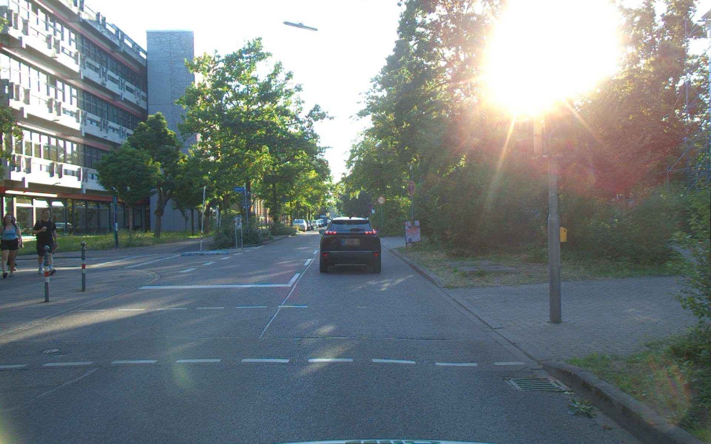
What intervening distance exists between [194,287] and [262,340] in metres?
6.61

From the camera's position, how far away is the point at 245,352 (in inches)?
276

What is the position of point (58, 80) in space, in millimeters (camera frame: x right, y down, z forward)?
(-21328, -9225, 42078)

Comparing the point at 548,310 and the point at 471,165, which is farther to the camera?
the point at 471,165

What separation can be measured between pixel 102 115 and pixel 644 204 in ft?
160

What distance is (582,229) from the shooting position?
17.2 metres

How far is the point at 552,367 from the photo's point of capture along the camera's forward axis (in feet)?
20.8

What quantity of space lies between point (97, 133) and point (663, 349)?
50252 mm

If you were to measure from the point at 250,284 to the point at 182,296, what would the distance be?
2279 mm

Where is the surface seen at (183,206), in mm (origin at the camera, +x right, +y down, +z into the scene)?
(-18242, -1195, 61410)

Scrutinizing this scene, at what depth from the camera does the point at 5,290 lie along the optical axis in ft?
44.5

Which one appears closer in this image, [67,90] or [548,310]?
[548,310]

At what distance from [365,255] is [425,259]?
4.66m

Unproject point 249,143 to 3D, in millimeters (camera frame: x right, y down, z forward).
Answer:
(-6707, -4277, 35906)

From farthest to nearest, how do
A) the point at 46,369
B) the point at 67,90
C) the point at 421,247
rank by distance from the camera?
the point at 67,90, the point at 421,247, the point at 46,369

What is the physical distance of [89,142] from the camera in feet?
161

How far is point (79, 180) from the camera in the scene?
1790 inches

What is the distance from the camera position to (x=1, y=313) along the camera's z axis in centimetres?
1034

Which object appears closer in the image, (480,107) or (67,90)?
(480,107)

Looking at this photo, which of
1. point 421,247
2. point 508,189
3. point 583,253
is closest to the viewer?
point 583,253

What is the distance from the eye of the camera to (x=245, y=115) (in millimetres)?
39109

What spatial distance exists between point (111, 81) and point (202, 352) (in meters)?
50.4

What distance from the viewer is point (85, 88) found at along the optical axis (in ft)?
159
